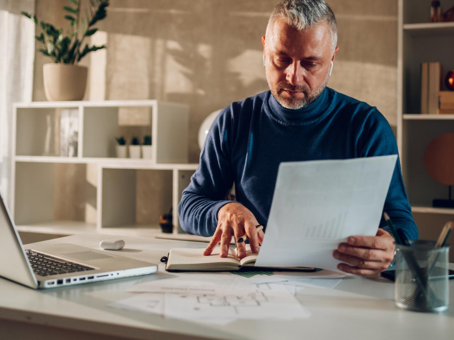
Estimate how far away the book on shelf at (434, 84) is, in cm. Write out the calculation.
Edge pixels: (435, 62), (433, 114)
Physical span ≈ 24.1 cm
Span in the image = √((435 − 433)² + (114 − 62)²) = 52 px
Focal length ≈ 540 px
Distance from the camera = focal length × physical span ÷ span in the image = 540 × 24.1 ÷ 52 = 250.3 cm
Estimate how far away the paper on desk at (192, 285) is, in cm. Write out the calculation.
Edge pixels: (131, 286), (257, 286)
Physical span ≈ 25.6 cm
Span in the image = 257 − 131 = 126 px
Distance from the camera = focal length × physical span ÷ span in the image = 540 × 25.6 ÷ 126 = 109.7 cm
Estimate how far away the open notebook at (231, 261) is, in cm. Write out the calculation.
Edge pixels: (165, 268), (316, 269)
Physical span ≈ 34.3 cm
Span in the image = √((316 − 165)² + (269 − 268)²) = 151 px
Distance from the camera = focal length × physical span ÷ span in the image = 540 × 34.3 ÷ 151 = 122.7 cm
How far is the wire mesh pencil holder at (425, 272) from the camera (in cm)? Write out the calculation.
Edge pixels: (422, 240), (422, 312)
Physical span ≈ 12.7 cm
Span in the image = 312 − 240 = 72 px
Distance from the camera = focal length × physical span ÷ span in the image = 540 × 12.7 ÷ 72 = 95.2 cm
